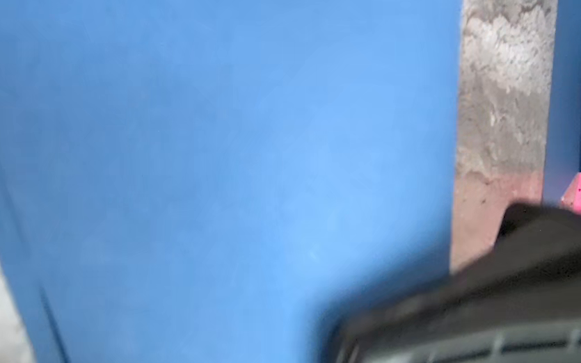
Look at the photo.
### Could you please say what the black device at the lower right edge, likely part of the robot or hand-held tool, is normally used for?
It is normally used for gripping and picking up objects.

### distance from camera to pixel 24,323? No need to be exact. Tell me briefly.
Around 57 mm.

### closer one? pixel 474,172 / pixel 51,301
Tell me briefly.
Pretty sure it's pixel 51,301.

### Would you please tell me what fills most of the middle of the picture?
A flat, plain blue surface

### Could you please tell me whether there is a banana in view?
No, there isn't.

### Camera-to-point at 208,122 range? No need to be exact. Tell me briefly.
It's 74 mm away.

